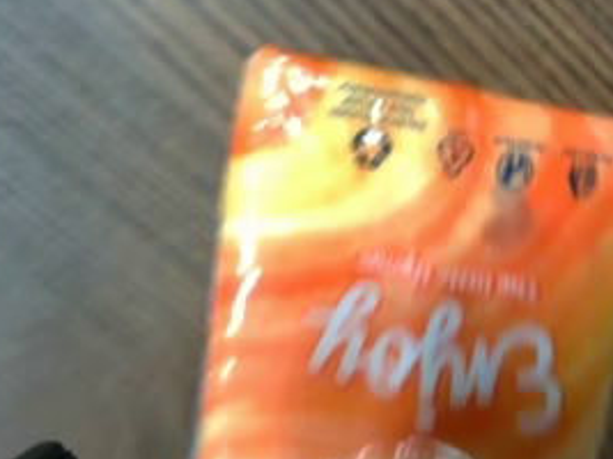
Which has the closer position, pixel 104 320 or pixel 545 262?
pixel 545 262

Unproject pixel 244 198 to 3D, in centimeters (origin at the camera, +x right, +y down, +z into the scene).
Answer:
(-0.7, -0.4, 9.1)

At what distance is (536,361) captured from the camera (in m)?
0.088

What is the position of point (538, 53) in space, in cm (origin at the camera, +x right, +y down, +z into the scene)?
(3.5, -2.7, 11.0)

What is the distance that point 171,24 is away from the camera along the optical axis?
0.111 m

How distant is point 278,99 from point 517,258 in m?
0.034

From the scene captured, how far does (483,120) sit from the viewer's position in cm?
8.7

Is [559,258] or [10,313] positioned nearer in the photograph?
[559,258]

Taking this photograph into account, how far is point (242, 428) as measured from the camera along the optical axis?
9.3 cm

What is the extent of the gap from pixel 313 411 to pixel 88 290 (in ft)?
0.149

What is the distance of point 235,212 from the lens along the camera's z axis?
0.301 feet

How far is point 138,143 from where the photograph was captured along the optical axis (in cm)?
11.4

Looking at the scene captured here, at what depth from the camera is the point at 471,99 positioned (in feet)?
0.287

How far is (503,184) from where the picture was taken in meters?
0.086

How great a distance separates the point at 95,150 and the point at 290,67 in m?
0.040

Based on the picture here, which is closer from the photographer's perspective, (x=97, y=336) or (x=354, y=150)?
(x=354, y=150)

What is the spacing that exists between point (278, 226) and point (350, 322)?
0.014 metres

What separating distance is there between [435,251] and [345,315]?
0.043 ft

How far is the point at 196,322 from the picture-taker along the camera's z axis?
0.119 meters

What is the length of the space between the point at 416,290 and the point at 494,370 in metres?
0.014

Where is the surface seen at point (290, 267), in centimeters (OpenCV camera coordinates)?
(-0.2, 0.4, 9.0)
